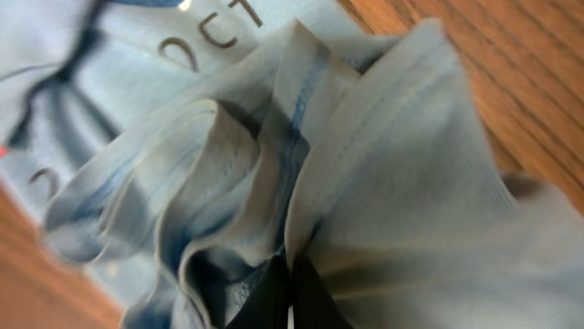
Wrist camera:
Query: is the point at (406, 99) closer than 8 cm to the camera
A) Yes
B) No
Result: B
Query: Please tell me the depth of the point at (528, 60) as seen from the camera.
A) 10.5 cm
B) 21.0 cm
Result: A
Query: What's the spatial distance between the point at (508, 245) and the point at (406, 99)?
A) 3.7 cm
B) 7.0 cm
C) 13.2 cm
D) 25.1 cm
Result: B
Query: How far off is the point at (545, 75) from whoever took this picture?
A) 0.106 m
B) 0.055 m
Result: A
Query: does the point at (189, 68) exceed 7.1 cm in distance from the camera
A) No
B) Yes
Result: B
